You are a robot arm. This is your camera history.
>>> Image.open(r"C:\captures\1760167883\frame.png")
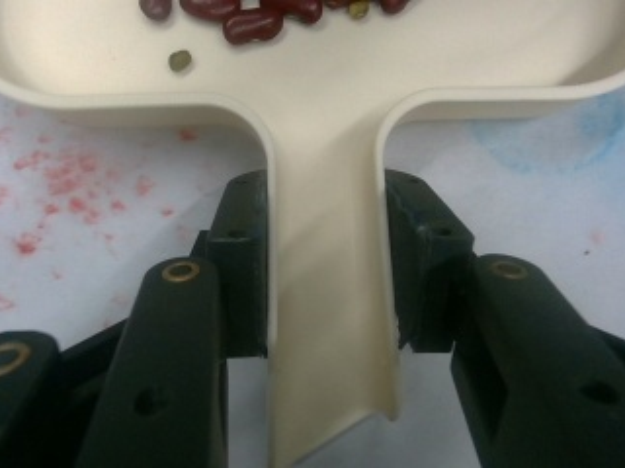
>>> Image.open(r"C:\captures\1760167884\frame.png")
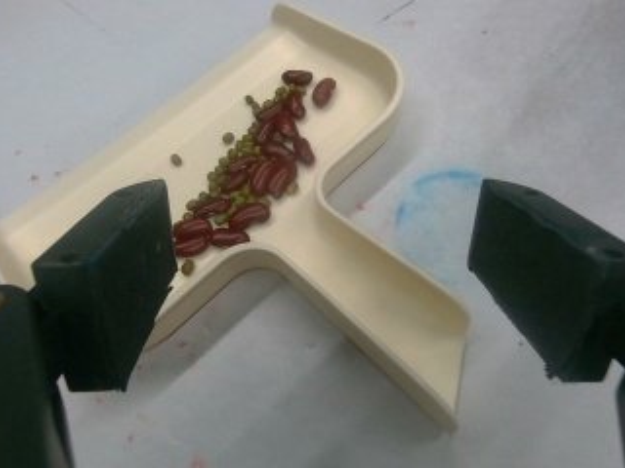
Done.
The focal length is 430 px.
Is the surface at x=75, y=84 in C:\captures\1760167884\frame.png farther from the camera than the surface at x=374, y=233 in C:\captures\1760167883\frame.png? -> Yep.
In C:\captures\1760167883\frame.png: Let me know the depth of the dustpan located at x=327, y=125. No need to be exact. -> 4 inches.
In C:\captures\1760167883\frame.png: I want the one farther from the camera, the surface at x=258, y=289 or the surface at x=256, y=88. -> The surface at x=256, y=88.
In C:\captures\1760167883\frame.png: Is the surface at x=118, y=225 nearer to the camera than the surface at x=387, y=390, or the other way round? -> The surface at x=387, y=390.
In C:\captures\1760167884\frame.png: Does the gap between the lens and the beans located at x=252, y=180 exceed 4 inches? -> Yep.
